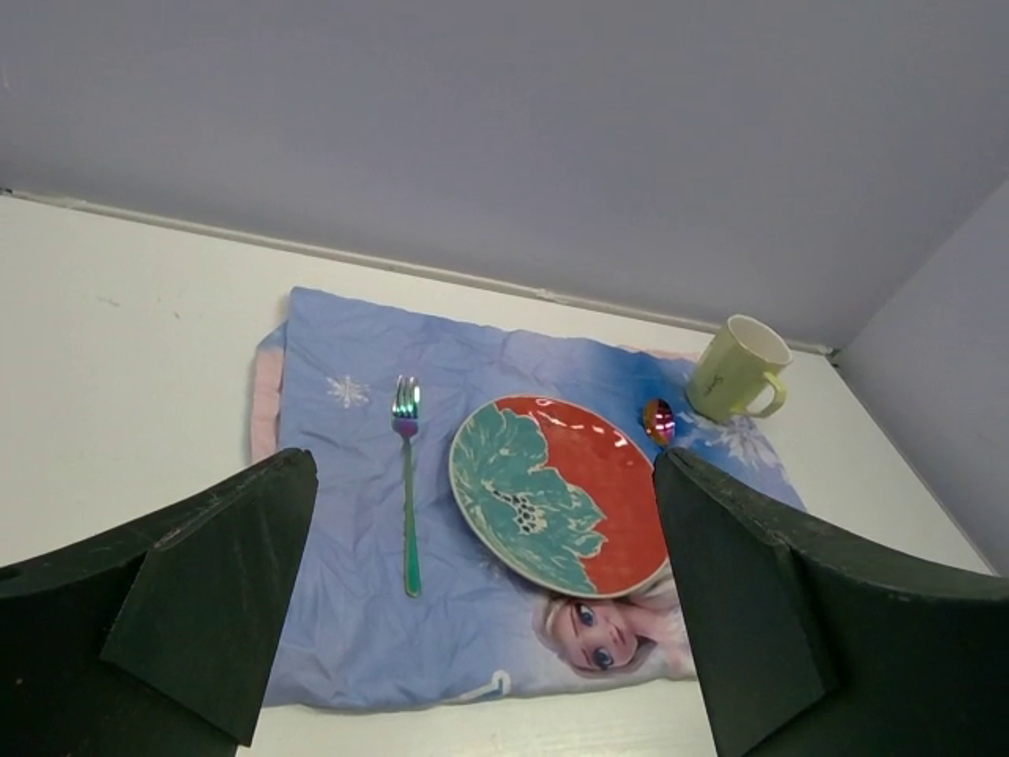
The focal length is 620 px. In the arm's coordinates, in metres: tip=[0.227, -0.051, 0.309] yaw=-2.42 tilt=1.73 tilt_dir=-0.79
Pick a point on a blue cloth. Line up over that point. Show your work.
Blue cloth: at (363, 645)
Spot straight below the gripper: below the image
Gap right in the image ≈ 0.013 m
Gap up in the image ≈ 0.089 m
Image right, in the arm's axes = (cos(yaw), sin(yaw)) = (cos(-2.42), sin(-2.42)) = (-0.751, -0.661)
Image up, in the arm's axes = (-sin(yaw), cos(yaw)) = (0.661, -0.751)
Move = gap right × image right + gap up × image up = 0.013 × (-0.751, -0.661) + 0.089 × (0.661, -0.751) = (0.049, -0.075) m
Target = tip + move = (0.227, -0.051) + (0.049, -0.075) = (0.276, -0.126) m
Length of the move = √(0.049² + (-0.075)²) = 0.090 m
Lined up before moving (within 0.02 m)? 0.090 ≥ 0.02, so no
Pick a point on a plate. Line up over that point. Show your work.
Plate: at (552, 484)
Spot straight below the gripper: below the image
Gap right in the image ≈ 0.156 m
Gap up in the image ≈ 0.262 m
Image right, in the arm's axes = (cos(yaw), sin(yaw)) = (cos(-2.42), sin(-2.42)) = (-0.751, -0.661)
Image up, in the arm's axes = (-sin(yaw), cos(yaw)) = (0.661, -0.751)
Move = gap right × image right + gap up × image up = 0.156 × (-0.751, -0.661) + 0.262 × (0.661, -0.751) = (0.056, -0.300) m
Target = tip + move = (0.227, -0.051) + (0.056, -0.300) = (0.283, -0.351) m
Length of the move = √(0.056² + (-0.300)²) = 0.305 m
Lined up before moving (within 0.02 m)? 0.305 ≥ 0.02, so no
